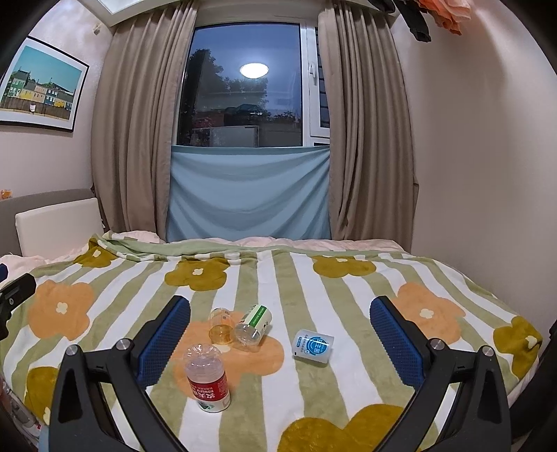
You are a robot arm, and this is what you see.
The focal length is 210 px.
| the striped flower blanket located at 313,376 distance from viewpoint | 34 centimeters |
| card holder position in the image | can't see any card holder |
